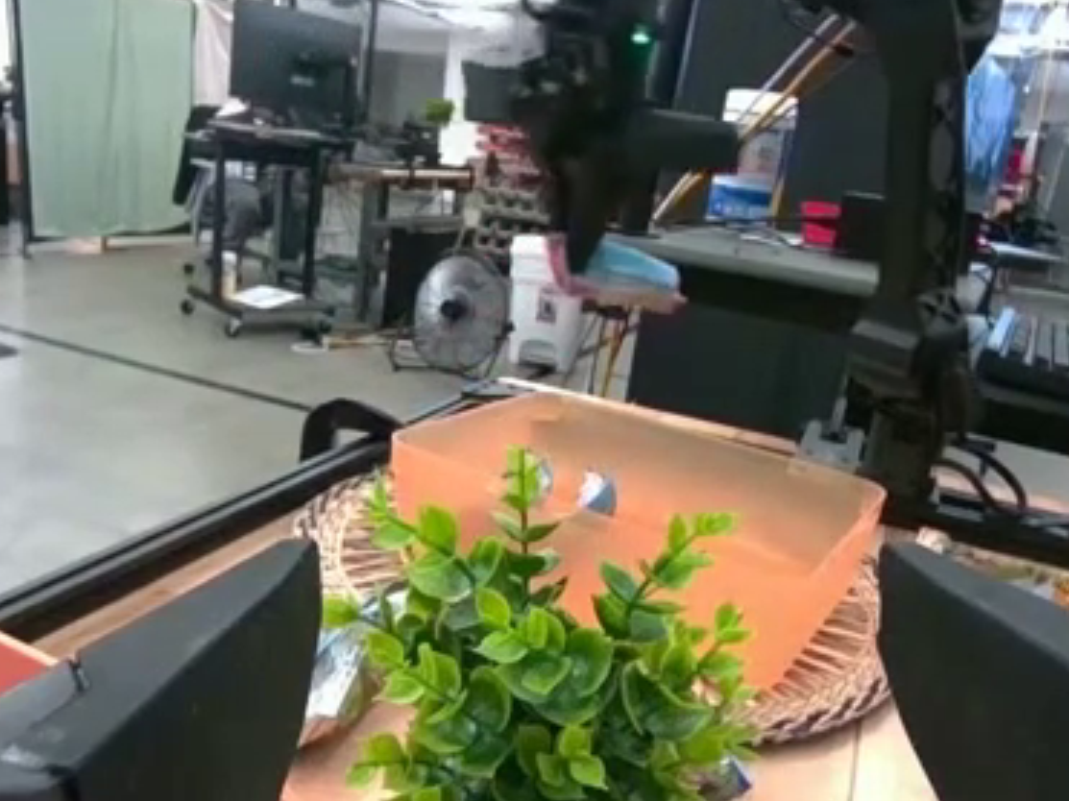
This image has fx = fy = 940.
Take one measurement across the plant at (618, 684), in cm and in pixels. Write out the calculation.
Real span ≈ 8.6 cm
Edge pixels: (412, 721), (741, 663)
Span in pixels = √((741 - 412)² + (721 - 663)²) = 334 px
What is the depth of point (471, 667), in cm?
23.5
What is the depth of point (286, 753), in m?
0.09
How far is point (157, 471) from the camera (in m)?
2.53
